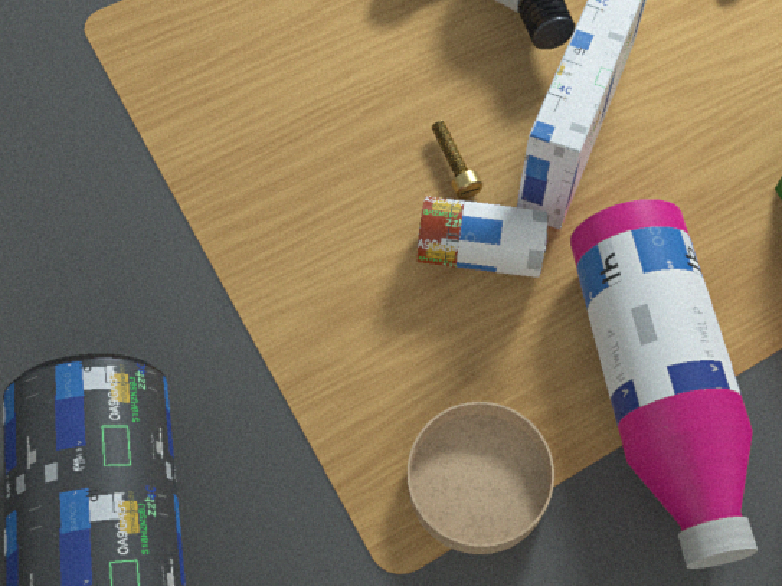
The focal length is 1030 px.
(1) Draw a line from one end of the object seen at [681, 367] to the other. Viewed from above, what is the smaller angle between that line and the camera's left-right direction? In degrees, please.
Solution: 82
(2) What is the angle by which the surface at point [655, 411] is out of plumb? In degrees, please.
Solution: 53
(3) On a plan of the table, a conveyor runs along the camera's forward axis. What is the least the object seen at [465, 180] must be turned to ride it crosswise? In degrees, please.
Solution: 69
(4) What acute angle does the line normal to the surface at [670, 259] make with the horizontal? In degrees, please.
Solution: 74
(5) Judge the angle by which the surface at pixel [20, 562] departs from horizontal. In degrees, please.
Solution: 39
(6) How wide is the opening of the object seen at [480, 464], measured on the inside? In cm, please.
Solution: 6
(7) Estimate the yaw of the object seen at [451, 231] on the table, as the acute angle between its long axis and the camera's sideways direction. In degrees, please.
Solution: 9
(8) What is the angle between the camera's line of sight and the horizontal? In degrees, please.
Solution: 64
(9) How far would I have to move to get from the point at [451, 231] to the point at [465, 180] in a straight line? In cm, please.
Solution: 4
